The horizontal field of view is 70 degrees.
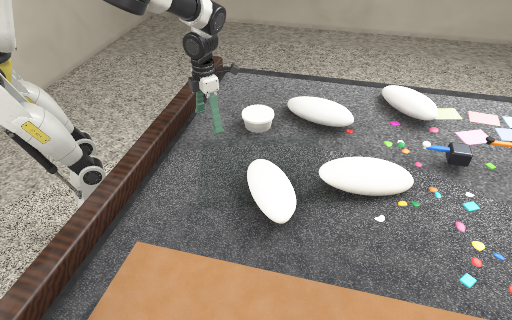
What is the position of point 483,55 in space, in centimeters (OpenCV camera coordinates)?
(210.8, -96.8, 338.0)

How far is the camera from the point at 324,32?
386.7 cm

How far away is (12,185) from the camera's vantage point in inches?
82.86

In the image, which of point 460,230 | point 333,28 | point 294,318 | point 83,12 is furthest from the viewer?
point 333,28

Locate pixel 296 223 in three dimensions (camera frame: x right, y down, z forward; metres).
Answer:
(0.097, 0.153, 0.877)

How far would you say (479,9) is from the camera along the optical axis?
11.304ft

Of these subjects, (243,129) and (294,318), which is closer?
(294,318)

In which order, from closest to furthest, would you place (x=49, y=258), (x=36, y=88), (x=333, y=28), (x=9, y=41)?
1. (x=49, y=258)
2. (x=9, y=41)
3. (x=36, y=88)
4. (x=333, y=28)

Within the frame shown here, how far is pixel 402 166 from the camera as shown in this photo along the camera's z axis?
1033mm

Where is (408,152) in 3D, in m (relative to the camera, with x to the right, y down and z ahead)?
(0.451, -0.022, 1.079)

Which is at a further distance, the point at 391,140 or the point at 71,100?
the point at 71,100

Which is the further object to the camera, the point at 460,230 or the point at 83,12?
the point at 83,12

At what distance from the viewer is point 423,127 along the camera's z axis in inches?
46.41

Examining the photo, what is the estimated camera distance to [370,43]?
3.627 m

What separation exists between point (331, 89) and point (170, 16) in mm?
3499

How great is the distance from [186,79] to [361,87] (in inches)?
79.01

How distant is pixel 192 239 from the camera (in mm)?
844

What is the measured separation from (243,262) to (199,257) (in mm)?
98

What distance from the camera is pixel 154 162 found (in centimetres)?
105.5

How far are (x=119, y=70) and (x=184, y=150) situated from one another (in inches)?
97.31

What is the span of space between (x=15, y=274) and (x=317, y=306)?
1548 mm

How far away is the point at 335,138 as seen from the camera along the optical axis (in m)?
1.139

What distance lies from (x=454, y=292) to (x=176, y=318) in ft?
1.818
